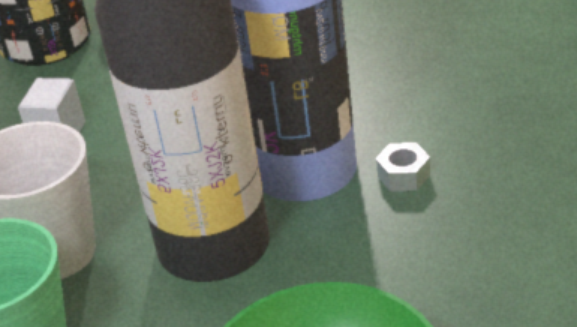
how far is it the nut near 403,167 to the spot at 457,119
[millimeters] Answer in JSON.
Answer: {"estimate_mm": 87}
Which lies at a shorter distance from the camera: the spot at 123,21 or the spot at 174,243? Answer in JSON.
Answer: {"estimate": "spot at 123,21"}
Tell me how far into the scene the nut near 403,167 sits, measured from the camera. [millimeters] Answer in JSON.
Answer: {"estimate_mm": 756}
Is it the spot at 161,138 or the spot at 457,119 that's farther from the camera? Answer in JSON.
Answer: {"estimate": "spot at 457,119"}
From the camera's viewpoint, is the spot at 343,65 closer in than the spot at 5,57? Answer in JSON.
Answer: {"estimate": true}
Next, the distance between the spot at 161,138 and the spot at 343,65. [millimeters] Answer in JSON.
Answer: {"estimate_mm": 146}
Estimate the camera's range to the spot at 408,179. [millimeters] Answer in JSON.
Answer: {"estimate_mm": 756}
